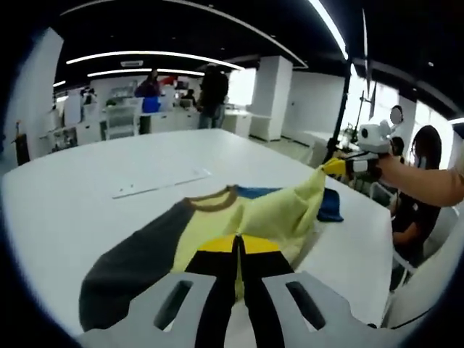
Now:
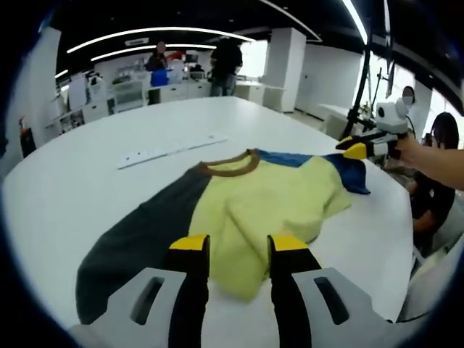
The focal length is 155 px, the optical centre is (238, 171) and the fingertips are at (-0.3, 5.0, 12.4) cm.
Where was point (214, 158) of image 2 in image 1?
[197, 194]
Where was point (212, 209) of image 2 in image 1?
[195, 239]
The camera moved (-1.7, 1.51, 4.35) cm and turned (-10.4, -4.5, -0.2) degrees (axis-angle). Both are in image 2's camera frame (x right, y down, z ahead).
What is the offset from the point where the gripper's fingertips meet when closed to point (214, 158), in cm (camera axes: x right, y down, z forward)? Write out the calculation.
Match in image 1: (197, 194)
Lens distortion: small
Without the rotation = (197, 194) rotated by (10.4, 4.5, 0.2) degrees = (210, 165)
Parallax in y = 165 − 158 = 7 px, too small to triangulate
Estimated depth ≈ 32.9 cm
Right of the camera = (x − centre x) × depth / focal length = (214 − 238) × 32.9 / 155 = -5.1 cm
Down from the camera = (y − centre y) × depth / focal length = (158 − 171) × 32.9 / 155 = -2.8 cm
From the fingertips = (right, down, depth) − fingertips = (-5.1, -2.8, 32.9) − (-0.3, 5.0, 12.4) = (-4.8, -7.8, 20.5) cm
Would the fingertips close on that exact spot? no
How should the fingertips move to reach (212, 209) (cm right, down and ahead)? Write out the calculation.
Match in image 1: (195, 239)
Lens distortion: small
Without the rotation = (195, 239) rotated by (10.4, 4.5, 0.2) degrees = (210, 207)
Parallax in x = 210 − 212 = -2 px, too small to triangulate
Estimated depth ≈ 21.5 cm
Right of the camera ≈ -3.7 cm
Down from the camera ≈ 5.5 cm
From the fingertips = (right, down, depth) − fingertips = (-3.7, 5.5, 21.5) − (-0.3, 5.0, 12.4) = (-3.4, 0.5, 9.1) cm
Would the fingertips close on that exact spot? no
